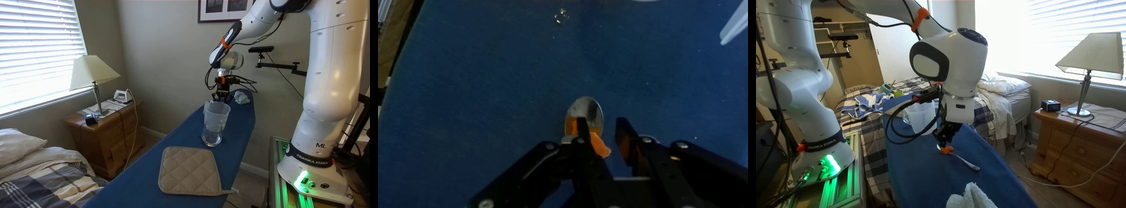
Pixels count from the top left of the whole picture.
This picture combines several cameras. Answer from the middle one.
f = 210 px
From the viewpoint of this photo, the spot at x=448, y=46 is 7.6 inches away.
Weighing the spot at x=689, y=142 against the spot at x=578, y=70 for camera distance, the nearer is the spot at x=689, y=142.
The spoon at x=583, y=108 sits 7.4 inches from the camera.
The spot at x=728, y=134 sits 7.5 inches from the camera.
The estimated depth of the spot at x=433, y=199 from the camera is 7.4 inches.
